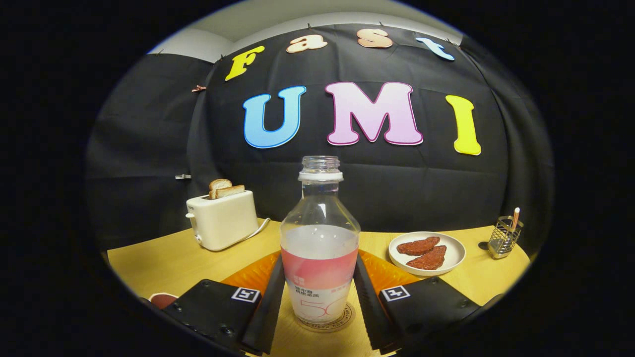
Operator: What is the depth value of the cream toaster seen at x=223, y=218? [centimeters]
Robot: Around 36.8 cm.
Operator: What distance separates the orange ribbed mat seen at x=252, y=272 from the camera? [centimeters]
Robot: 9.4 cm or so.
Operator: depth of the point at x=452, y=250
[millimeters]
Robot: Approximately 281 mm.
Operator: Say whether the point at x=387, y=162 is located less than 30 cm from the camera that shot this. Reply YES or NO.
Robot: NO
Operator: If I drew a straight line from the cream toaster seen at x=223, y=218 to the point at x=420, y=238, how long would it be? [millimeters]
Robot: I'd say 549 mm.
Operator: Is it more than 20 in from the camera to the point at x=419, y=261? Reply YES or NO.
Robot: NO
